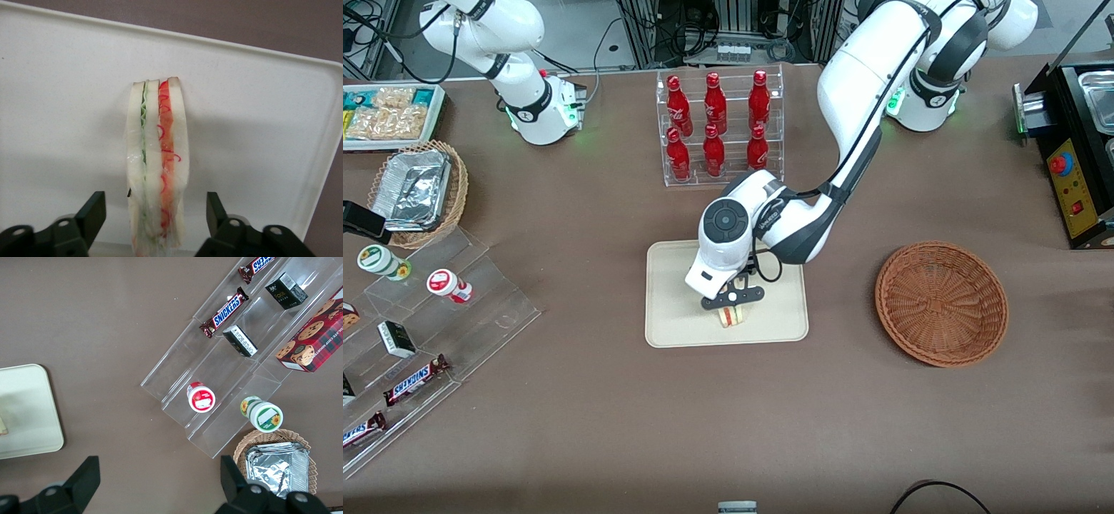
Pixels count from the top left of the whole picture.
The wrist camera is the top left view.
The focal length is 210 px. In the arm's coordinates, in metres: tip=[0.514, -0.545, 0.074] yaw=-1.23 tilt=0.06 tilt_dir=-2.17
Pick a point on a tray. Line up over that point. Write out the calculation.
Tray: at (65, 107)
Where the gripper would land: (157, 197)
Gap right in the image ≈ -0.096 m
Gap up in the image ≈ 0.066 m
Image right, in the arm's axes = (cos(yaw), sin(yaw)) = (cos(-1.23), sin(-1.23)) = (0.334, -0.942)
Image up, in the arm's axes = (-sin(yaw), cos(yaw)) = (0.942, 0.334)
Move = gap right × image right + gap up × image up = -0.096 × (0.334, -0.942) + 0.066 × (0.942, 0.334) = (0.030, 0.112) m
Target = tip + move = (0.514, -0.545) + (0.030, 0.112) = (0.544, -0.433) m
Distance to move = √(0.030² + 0.112²) = 0.116 m
Lined up before the move (within 0.02 m)? 0.116 ≥ 0.02, so no
